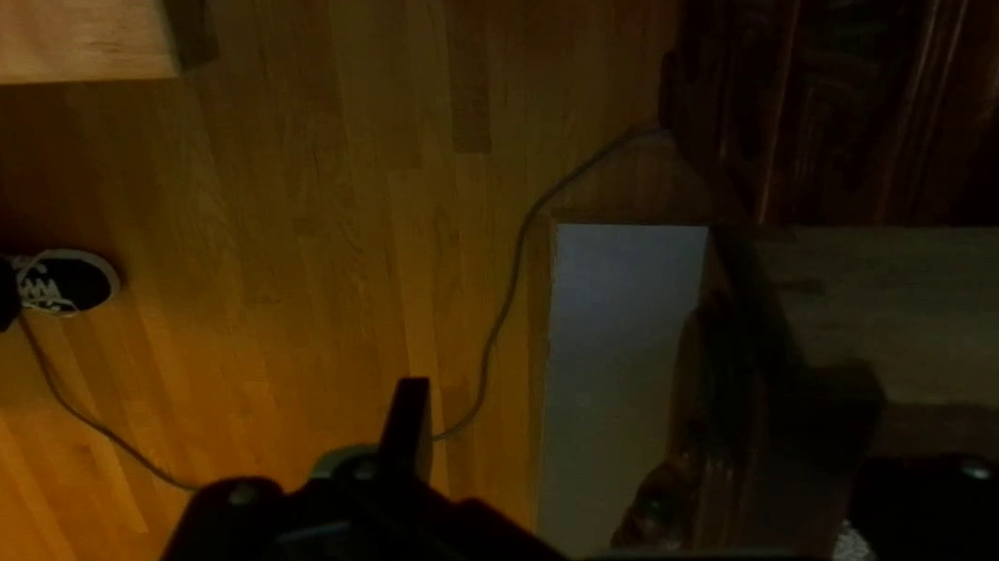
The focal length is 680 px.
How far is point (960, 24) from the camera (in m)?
0.205
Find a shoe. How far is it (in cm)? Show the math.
Location: (69, 280)
Edge pixels: (17, 289), (116, 273)
Size in pixels = √((116 - 17)² + (289 - 273)²) = 100 px
Actual size ≈ 17.8 cm
Depth = focal length · actual size / size in pixels = 680 · 17.8 / 100 = 121.0 cm
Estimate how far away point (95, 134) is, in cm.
110.7
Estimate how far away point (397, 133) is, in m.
1.051
